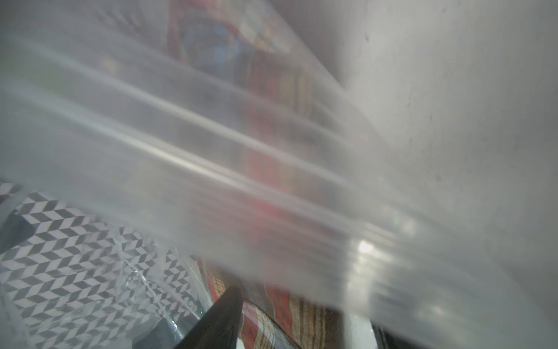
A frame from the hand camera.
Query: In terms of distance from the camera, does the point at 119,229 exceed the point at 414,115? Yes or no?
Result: yes
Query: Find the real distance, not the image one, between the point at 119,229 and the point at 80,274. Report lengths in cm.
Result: 12
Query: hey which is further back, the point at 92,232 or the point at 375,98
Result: point at 92,232
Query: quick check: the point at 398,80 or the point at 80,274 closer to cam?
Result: point at 398,80
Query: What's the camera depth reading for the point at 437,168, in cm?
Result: 7
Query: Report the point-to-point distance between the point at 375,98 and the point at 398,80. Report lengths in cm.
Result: 1
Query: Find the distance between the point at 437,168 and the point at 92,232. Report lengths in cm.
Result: 67
